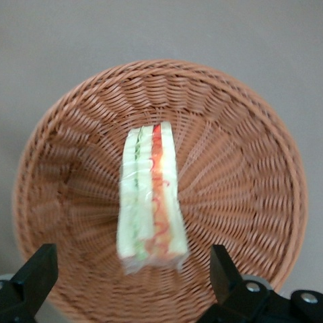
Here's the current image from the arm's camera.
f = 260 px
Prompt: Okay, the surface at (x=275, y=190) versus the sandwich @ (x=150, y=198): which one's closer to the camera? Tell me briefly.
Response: The sandwich @ (x=150, y=198), I think.

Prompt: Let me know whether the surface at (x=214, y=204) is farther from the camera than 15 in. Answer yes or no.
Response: No

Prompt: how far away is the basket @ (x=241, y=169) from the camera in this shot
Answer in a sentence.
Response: The camera is 11.8 in from the basket @ (x=241, y=169).

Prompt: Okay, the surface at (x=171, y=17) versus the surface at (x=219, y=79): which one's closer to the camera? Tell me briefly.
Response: Looks like the surface at (x=219, y=79).

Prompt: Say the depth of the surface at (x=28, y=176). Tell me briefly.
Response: Roughly 9.8 in.

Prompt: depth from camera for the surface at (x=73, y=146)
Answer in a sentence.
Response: The depth is 11.1 in.

